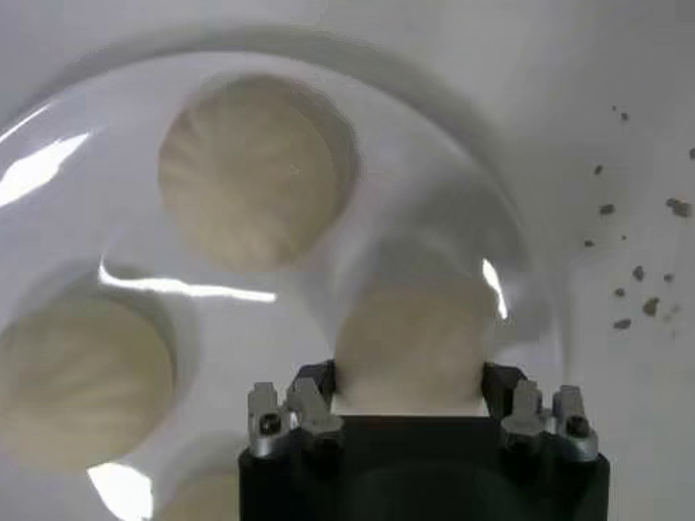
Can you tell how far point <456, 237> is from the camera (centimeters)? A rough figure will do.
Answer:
23
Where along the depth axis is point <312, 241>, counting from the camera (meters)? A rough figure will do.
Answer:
0.22
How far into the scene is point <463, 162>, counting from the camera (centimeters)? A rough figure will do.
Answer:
22
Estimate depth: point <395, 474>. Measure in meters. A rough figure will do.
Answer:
0.14
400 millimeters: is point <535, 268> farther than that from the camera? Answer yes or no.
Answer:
No
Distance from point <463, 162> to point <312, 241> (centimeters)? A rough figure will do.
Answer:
8
